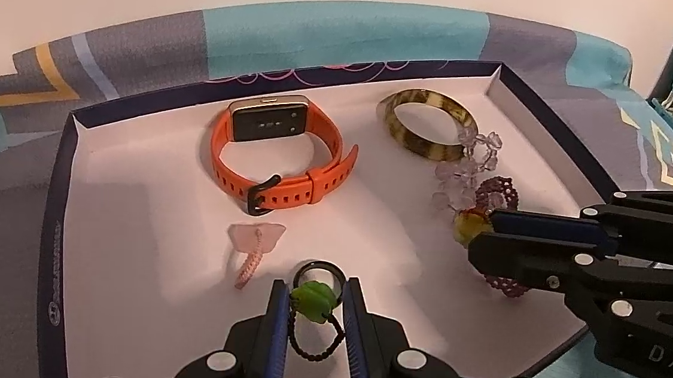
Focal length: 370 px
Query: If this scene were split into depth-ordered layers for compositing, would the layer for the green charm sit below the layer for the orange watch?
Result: no
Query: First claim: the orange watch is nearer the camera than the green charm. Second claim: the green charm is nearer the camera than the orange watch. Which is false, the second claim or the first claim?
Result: the first claim
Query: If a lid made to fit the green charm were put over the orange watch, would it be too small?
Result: yes
